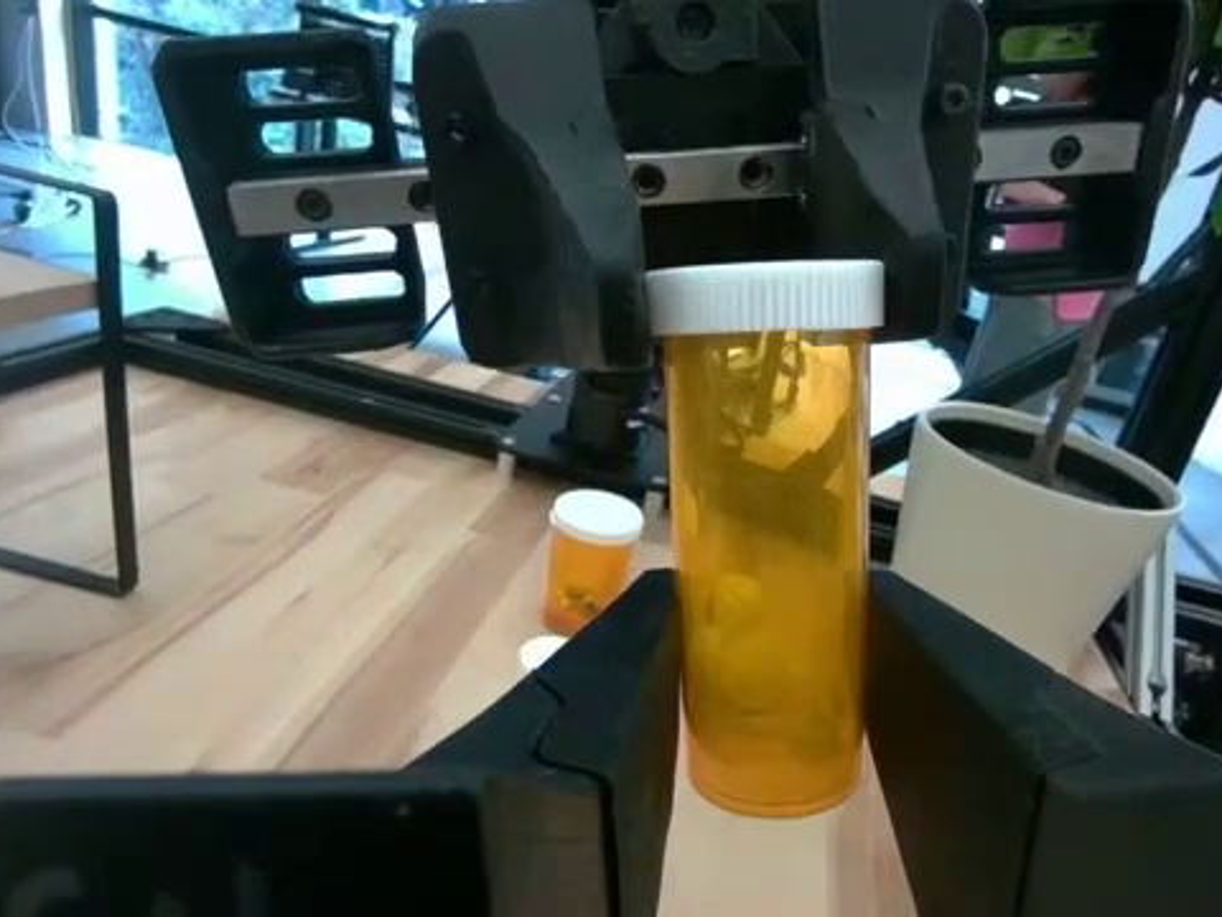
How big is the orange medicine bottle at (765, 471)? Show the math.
Actual size ≈ 6.3 cm
Opposite edges: (765, 263), (765, 813)
Apparent size = 813 - 263 = 550 px
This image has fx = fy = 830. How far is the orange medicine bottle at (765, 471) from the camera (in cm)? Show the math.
Depth = focal length × actual size / apparent size = 830 × 6.3 / 550 = 9.5 cm
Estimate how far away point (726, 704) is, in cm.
9.7
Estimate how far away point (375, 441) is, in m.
0.582
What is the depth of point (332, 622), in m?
0.392
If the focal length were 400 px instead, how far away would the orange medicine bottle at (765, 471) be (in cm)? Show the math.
Depth = focal length × actual size / apparent size = 400 × 6.3 / 550 = 4.6 cm
